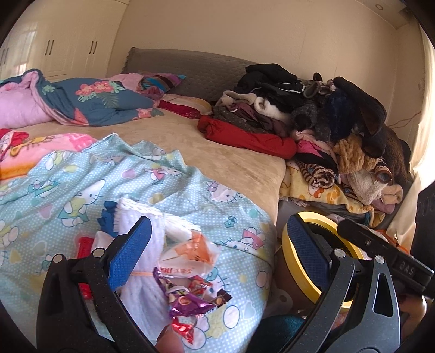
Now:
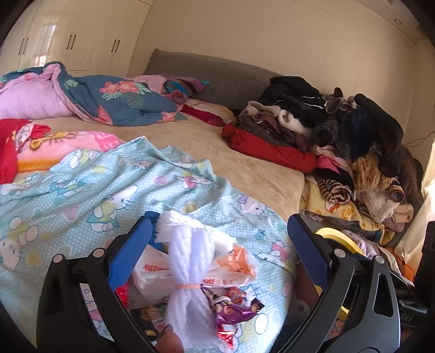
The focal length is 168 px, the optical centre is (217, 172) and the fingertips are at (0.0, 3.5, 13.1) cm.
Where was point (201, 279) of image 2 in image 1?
[152, 267]
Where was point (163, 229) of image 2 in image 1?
[117, 217]
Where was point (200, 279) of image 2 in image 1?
[151, 267]
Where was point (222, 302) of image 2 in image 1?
[176, 292]
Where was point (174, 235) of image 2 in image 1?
[122, 220]
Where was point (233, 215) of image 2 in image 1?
[202, 203]
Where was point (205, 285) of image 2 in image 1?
[164, 274]
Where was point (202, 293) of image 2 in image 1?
[154, 281]
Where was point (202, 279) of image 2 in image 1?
[155, 267]
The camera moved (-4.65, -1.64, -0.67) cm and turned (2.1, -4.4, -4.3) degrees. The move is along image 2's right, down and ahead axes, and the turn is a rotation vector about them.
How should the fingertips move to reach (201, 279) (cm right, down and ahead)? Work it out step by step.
Same point in image 1: (152, 267)
Lens distortion: too large to triangulate
Depth ≈ 15.0 cm
Right of the camera ≈ -1.7 cm
Down from the camera ≈ 11.2 cm
Offset = (right, down, depth) - fingertips = (-1.7, 11.2, 15.0) - (0.0, 3.5, 13.1) = (-1.7, 7.7, 1.9) cm
Is that point where the fingertips would close? no
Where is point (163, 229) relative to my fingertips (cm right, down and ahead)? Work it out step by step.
Same point in image 1: (117, 217)
Lens distortion: too large to triangulate
Depth ≈ 19.1 cm
Right of the camera ≈ -6.6 cm
Down from the camera ≈ 7.0 cm
Offset = (right, down, depth) - fingertips = (-6.6, 7.0, 19.1) - (0.0, 3.5, 13.1) = (-6.6, 3.5, 6.0) cm
Is that point where the fingertips would close? no
